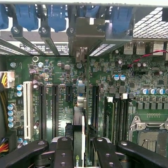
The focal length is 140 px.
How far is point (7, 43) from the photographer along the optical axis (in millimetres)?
120

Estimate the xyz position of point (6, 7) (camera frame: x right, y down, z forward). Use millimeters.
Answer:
(-52, -51, 88)

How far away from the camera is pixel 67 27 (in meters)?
0.098

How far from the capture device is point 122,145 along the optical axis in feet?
0.322

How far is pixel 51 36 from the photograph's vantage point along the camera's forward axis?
10.3cm

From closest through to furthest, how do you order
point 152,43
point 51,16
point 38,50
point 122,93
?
point 51,16, point 38,50, point 152,43, point 122,93

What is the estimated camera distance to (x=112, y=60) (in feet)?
0.708

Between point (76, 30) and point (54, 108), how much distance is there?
0.141 meters

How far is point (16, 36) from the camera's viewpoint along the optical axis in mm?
97

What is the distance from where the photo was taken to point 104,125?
8.70 inches

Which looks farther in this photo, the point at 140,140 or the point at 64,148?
the point at 140,140

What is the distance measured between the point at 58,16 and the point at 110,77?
146 millimetres

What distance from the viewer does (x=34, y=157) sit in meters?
0.086

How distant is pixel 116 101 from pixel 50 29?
0.148m

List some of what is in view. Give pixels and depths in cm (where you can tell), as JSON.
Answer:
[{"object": "processor socket", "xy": [152, 134], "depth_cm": 23.0}, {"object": "gpu", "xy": [79, 120]}]

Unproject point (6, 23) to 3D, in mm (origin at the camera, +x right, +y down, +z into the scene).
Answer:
(-52, -41, 89)

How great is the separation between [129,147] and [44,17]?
10.7 centimetres

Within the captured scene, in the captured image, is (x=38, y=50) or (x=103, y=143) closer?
(x=103, y=143)
